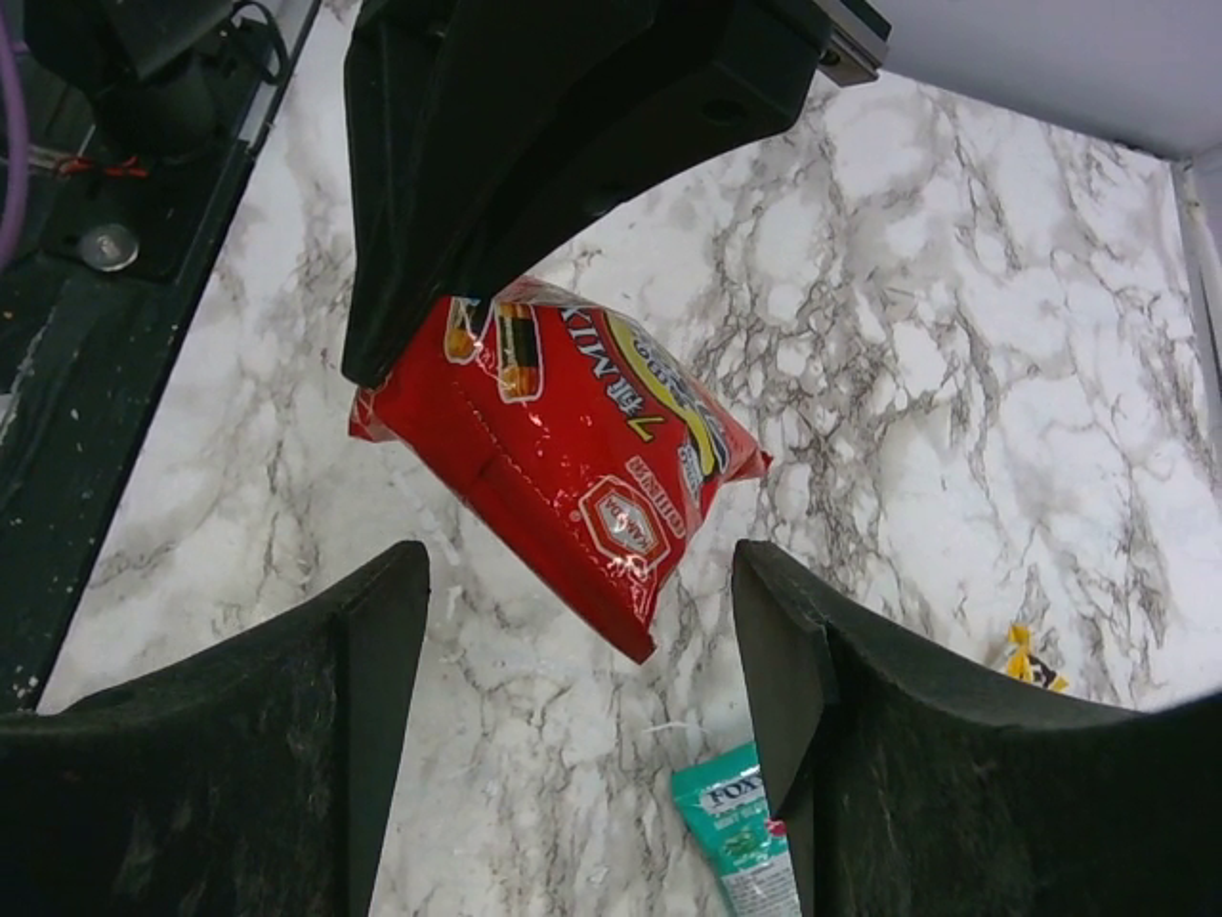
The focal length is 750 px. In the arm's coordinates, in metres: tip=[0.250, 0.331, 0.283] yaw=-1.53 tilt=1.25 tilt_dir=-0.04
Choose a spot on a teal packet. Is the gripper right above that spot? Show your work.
Teal packet: pixel (718, 793)
Spot straight below the gripper: (580, 554)
Gap right in the picture ~ 0.124 m
Gap up in the picture ~ -0.060 m
Picture right, in the arm's axes = (cos(yaw), sin(yaw)) = (cos(-1.53), sin(-1.53)) = (0.041, -0.999)
Picture up, in the arm's axes = (-sin(yaw), cos(yaw)) = (0.999, 0.041)
Move = gap right * picture right + gap up * picture up = 0.124 * (0.041, -0.999) + (-0.060) * (0.999, 0.041) = (-0.055, -0.126) m
Goal = tip + move = (0.250, 0.331) + (-0.055, -0.126) = (0.195, 0.205) m
Distance to move = sqrt((-0.055)**2 + (-0.126)**2) = 0.137 m
Lined up (within 0.02 m)? 0.137 >= 0.02, so no
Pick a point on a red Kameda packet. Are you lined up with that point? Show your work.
Red Kameda packet: pixel (541, 402)
Spot straight below the gripper: (580, 554)
Gap right in the picture ~ -0.010 m
Gap up in the picture ~ 0.030 m
Picture right, in the arm's axes = (cos(yaw), sin(yaw)) = (cos(-1.53), sin(-1.53)) = (0.041, -0.999)
Picture up, in the arm's axes = (-sin(yaw), cos(yaw)) = (0.999, 0.041)
Move = gap right * picture right + gap up * picture up = -0.010 * (0.041, -0.999) + 0.030 * (0.999, 0.041) = (0.030, 0.011) m
Goal = tip + move = (0.250, 0.331) + (0.030, 0.011) = (0.280, 0.342) m
Distance to move = sqrt(0.030**2 + 0.011**2) = 0.032 m
Lined up (within 0.02 m)? 0.032 >= 0.02, so no
